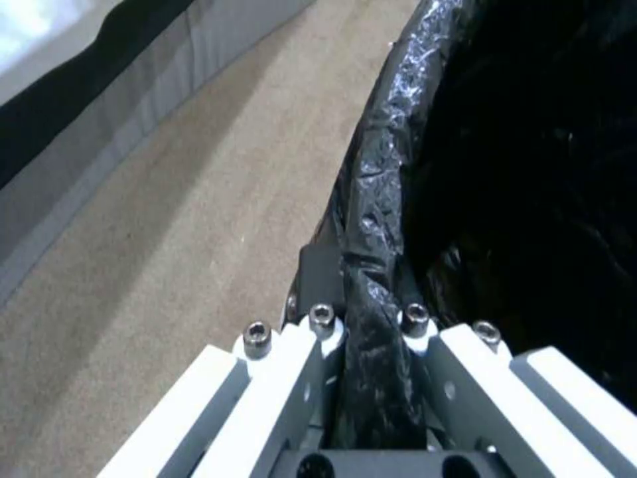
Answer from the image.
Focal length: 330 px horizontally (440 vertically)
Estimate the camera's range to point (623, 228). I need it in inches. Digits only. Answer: 7.6
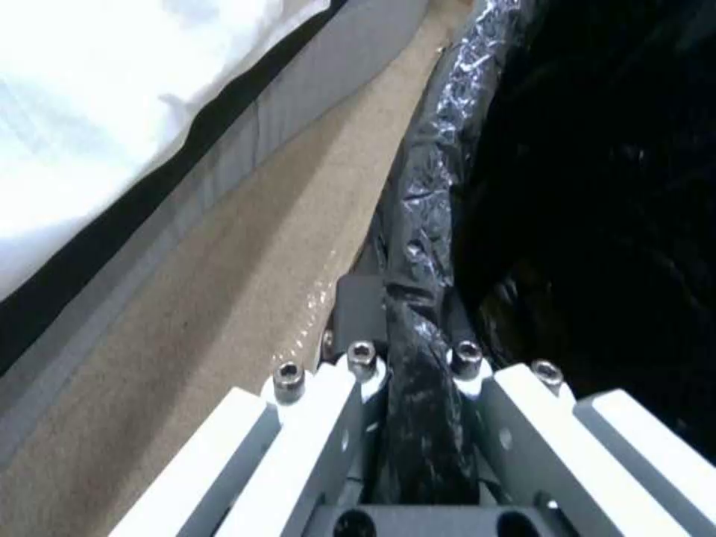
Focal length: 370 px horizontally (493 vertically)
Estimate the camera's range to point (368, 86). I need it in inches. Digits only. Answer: 38.7
